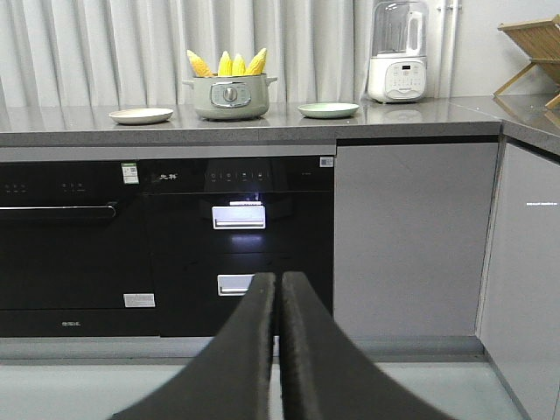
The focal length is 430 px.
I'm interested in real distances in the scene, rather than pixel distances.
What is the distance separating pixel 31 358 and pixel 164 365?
47.4 cm

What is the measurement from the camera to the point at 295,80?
1816 mm

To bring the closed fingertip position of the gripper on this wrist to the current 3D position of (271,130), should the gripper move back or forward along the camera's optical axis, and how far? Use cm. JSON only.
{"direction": "forward", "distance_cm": 111.0}

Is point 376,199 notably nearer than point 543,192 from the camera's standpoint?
No

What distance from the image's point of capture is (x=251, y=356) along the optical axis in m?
0.076

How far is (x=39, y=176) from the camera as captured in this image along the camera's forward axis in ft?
4.271

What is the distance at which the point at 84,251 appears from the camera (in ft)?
4.503

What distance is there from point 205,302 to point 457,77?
132.2 cm

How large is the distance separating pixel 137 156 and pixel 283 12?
857 millimetres

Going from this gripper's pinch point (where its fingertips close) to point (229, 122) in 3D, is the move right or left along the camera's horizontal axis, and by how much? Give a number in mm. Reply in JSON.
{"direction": "left", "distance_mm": 156}

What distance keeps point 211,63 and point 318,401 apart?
1.836 metres

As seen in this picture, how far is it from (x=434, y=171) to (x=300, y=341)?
4.154 feet

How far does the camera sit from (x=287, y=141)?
4.095 feet

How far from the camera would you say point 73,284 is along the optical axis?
1412mm

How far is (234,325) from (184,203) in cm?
126.7

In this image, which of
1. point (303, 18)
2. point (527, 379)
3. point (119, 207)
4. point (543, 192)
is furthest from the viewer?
point (303, 18)

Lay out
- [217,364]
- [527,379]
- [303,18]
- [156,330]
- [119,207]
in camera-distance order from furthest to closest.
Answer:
1. [303,18]
2. [156,330]
3. [119,207]
4. [527,379]
5. [217,364]

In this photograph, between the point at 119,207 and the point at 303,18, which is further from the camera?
the point at 303,18

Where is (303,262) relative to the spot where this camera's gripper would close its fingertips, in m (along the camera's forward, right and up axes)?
(1.259, 0.072, -0.183)

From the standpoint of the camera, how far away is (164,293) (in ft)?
4.684

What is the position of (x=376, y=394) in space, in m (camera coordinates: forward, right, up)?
(0.065, 0.014, -0.029)

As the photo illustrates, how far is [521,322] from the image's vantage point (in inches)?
45.01

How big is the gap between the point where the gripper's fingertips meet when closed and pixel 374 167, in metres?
1.183

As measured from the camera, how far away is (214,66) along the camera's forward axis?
177.9 cm

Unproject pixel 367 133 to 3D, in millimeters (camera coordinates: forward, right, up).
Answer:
(1225, 245, 178)

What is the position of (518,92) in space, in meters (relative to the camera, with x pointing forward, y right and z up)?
(1.774, 0.966, 0.424)

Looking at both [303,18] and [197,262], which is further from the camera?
[303,18]
